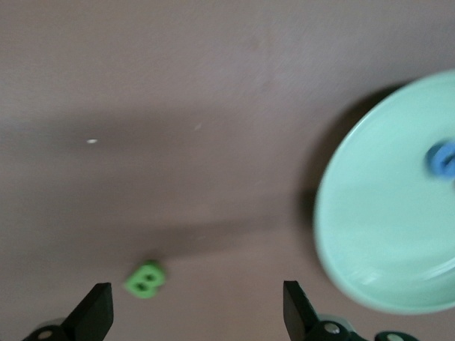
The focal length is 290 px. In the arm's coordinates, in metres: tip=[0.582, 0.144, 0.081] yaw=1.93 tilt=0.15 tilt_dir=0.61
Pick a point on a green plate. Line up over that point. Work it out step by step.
Green plate: pixel (385, 213)
Going straight down, the gripper lands at: (199, 227)
Offset right in the image ≈ 0.159 m
Offset up in the image ≈ 0.009 m
Image right, in the arm's axes = (cos(yaw), sin(yaw)) = (cos(1.93), sin(1.93)) = (-0.352, 0.936)
Image up, in the arm's axes = (-sin(yaw), cos(yaw)) = (-0.936, -0.352)
Move = offset right * image right + offset up * image up = 0.159 * (-0.352, 0.936) + 0.009 * (-0.936, -0.352) = (-0.064, 0.146) m
Goal = tip + move = (0.582, 0.144) + (-0.064, 0.146) = (0.518, 0.290) m
Length of the move = sqrt((-0.064)^2 + 0.146^2) = 0.159 m
Lined up before the move (within 0.02 m)? 0.159 >= 0.02, so no
